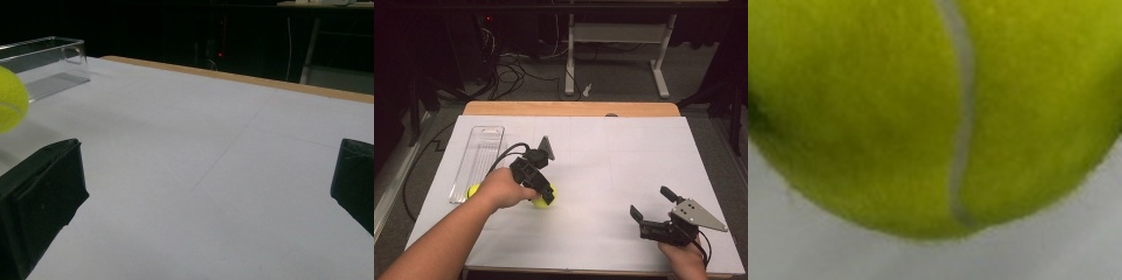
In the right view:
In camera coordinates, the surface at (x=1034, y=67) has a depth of 0.082 metres.
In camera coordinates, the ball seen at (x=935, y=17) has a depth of 0.078 metres.
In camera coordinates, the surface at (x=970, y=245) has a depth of 0.207 metres.
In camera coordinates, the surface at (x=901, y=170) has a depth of 0.089 metres.
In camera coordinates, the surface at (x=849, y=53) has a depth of 0.082 metres.
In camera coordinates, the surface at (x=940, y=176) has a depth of 0.089 metres.
